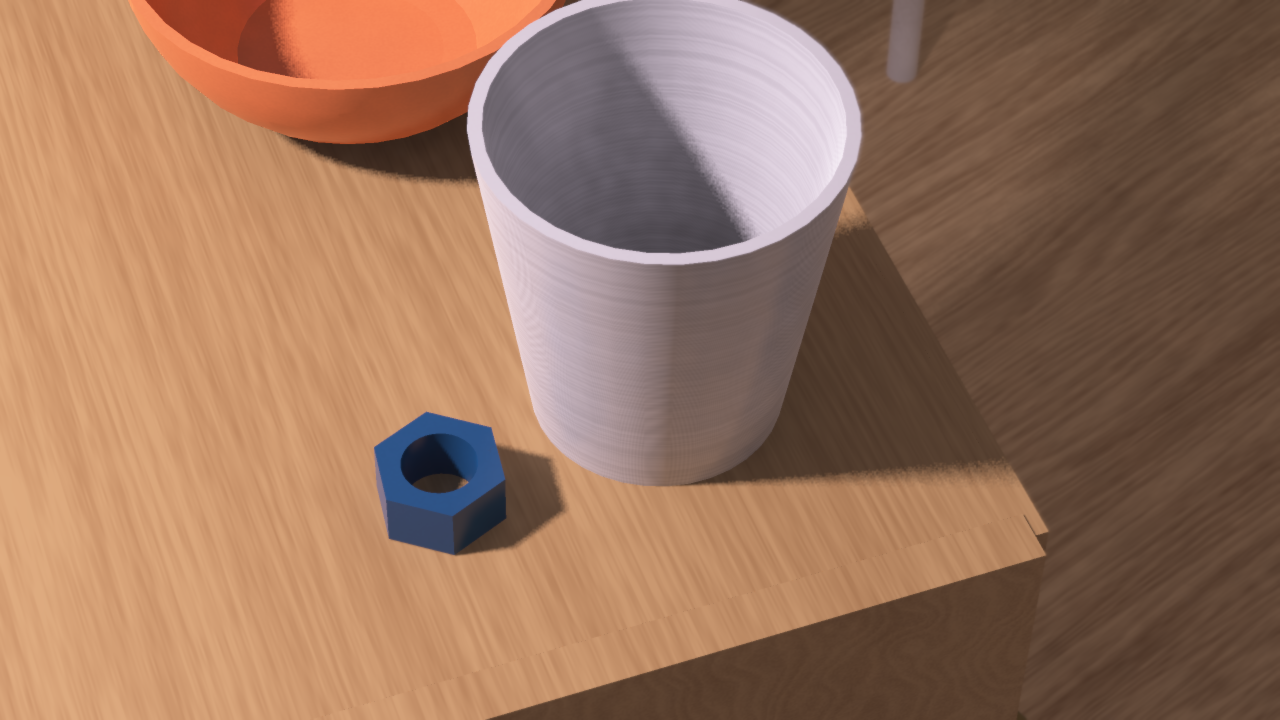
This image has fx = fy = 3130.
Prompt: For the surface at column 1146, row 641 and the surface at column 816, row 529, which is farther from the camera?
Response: The surface at column 1146, row 641 sits farther back.

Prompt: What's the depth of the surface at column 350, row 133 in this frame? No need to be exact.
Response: The depth is 28 inches.

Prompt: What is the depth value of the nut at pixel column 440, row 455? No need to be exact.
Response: Looks like 27 inches.

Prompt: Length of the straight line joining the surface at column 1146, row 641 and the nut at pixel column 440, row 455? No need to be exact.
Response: Best guess: 73 inches.

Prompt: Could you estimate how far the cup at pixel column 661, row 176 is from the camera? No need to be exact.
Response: Maybe 27 inches.

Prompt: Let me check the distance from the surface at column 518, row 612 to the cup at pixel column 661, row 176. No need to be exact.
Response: I get 4 inches.

